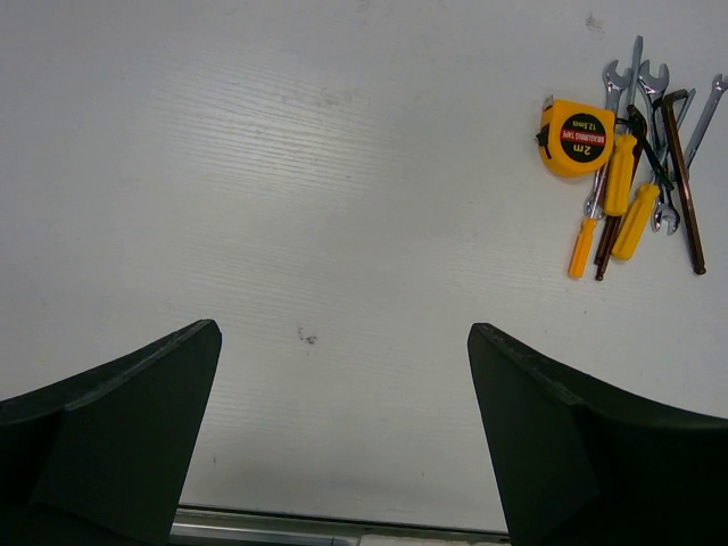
the tape measure at pixel [575, 137] real width: 5.9 centimeters
